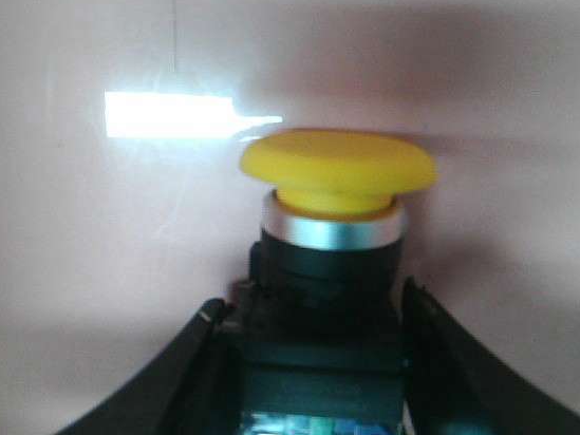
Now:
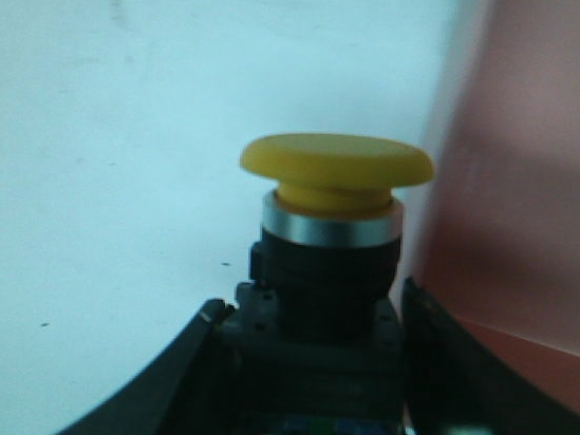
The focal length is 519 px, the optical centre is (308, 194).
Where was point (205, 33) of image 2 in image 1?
out of view
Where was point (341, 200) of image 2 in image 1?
moved
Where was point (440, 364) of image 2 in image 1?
on the gripper
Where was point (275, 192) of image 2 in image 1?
moved
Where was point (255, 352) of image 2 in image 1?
moved
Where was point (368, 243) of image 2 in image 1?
moved
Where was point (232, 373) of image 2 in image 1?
on the gripper
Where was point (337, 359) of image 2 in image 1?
moved
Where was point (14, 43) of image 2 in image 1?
out of view
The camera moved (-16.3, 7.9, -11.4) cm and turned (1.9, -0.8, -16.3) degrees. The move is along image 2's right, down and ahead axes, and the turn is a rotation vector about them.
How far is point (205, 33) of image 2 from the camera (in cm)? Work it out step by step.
Match in image 1: out of view, so can't triangulate
Depth by eye: about 25.7 cm
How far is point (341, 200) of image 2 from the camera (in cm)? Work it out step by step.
Match in image 1: it moved, so can't triangulate
Depth by eye: about 9.3 cm
